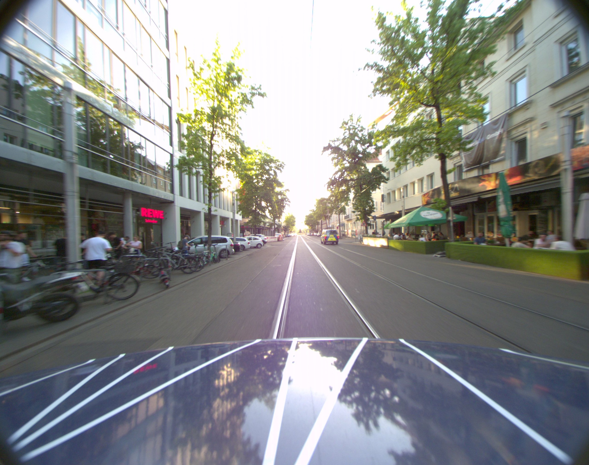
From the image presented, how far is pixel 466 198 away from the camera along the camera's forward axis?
13.7 m

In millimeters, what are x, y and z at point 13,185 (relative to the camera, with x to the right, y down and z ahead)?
(-11795, -2042, 8646)

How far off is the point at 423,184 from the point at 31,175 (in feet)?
93.8

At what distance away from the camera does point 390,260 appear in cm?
1183

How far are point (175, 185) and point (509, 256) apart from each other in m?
19.3

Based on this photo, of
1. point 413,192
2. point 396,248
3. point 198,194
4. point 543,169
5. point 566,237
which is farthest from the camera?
point 413,192

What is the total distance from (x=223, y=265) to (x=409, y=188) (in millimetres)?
23208

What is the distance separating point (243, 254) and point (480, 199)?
1752 centimetres

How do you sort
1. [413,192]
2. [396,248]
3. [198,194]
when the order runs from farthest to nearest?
[413,192] > [198,194] > [396,248]

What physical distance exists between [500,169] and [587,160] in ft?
21.3

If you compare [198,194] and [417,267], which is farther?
[198,194]

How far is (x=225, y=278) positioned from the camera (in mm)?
8358

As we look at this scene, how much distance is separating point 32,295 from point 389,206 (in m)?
33.3

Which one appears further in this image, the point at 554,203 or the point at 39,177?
the point at 554,203

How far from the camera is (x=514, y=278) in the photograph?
7.00m

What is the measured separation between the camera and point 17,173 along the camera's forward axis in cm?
745

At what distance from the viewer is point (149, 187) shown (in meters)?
15.0

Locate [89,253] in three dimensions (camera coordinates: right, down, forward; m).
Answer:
(-6.32, 0.57, 6.34)

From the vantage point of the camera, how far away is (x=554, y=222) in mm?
10854

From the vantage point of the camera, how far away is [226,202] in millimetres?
25997

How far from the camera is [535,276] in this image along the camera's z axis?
281 inches

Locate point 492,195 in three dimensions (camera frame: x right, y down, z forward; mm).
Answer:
(11329, -2275, 11896)

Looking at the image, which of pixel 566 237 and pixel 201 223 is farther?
pixel 201 223
